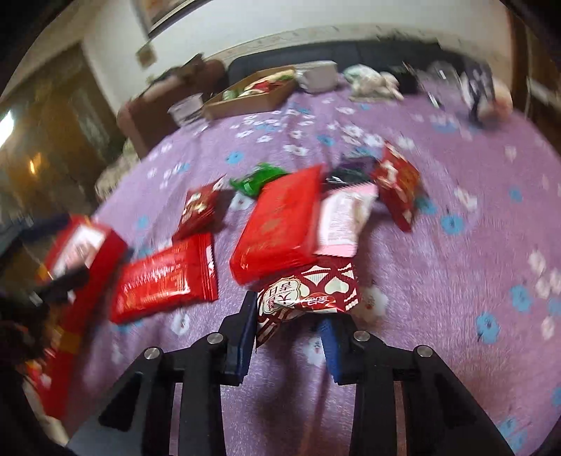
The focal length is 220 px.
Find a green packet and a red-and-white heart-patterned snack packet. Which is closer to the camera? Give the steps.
Green packet: at (263, 173), depth ≈ 19.5 cm
Red-and-white heart-patterned snack packet: at (320, 287), depth ≈ 9.5 cm
Depths: 9.5 < 19.5
Answer: red-and-white heart-patterned snack packet
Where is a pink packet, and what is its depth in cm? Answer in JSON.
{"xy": [347, 206], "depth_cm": 13.5}
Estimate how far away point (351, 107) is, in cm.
28.4
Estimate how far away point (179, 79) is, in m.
1.015
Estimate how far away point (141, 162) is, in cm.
35.7
